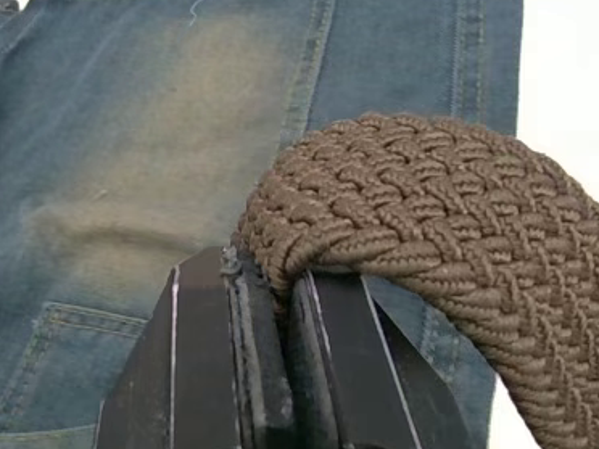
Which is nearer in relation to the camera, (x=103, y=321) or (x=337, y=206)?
(x=337, y=206)

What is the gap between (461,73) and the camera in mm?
246

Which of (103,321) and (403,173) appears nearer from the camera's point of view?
(403,173)

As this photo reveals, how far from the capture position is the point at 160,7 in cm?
34.2

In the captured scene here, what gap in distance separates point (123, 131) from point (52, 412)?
135 millimetres

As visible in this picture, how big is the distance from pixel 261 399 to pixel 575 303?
0.135ft

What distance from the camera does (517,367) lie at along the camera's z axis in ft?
0.262

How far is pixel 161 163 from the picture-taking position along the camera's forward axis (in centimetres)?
26.4

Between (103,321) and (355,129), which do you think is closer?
(355,129)

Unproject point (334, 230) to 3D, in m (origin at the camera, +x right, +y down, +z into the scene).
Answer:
(0.004, 0.001, 0.075)

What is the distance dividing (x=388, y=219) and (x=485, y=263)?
0.040 ft

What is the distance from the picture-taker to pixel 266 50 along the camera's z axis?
0.292 m

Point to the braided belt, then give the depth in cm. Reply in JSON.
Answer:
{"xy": [488, 259], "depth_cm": 7.7}

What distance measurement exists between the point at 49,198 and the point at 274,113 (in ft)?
0.350

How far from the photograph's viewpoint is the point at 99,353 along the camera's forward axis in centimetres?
21.1

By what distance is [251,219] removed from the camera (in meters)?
0.085

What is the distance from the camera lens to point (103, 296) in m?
0.225

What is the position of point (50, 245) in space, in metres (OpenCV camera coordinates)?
(-0.102, 0.008, 0.249)
